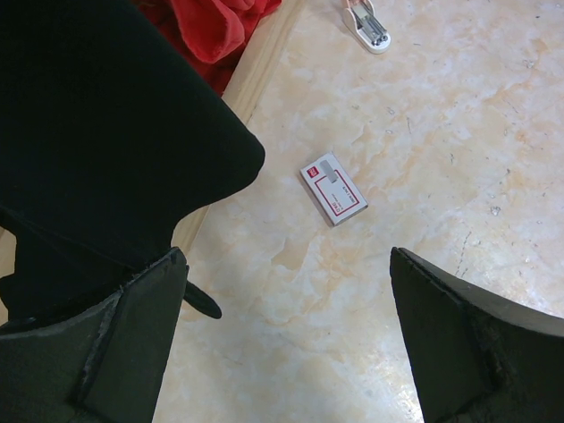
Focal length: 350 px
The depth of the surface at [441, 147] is 14.0 in.
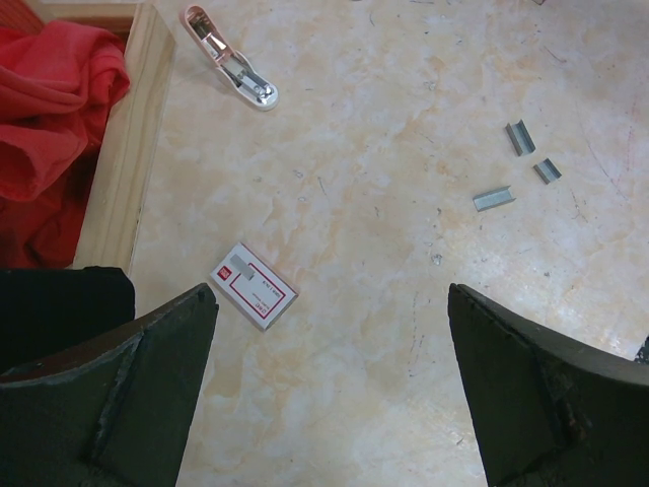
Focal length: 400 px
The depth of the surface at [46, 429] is 2.5 in.
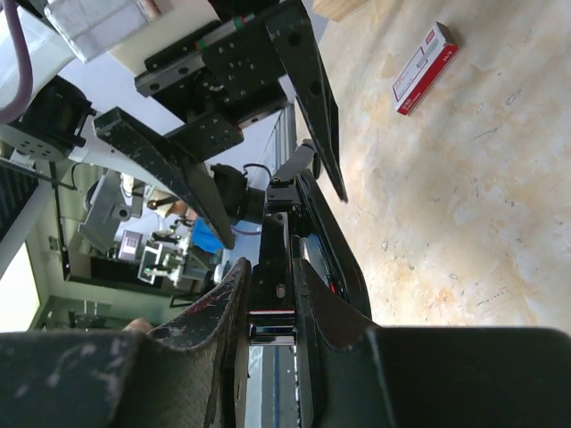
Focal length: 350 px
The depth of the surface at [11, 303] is 162.1 in.
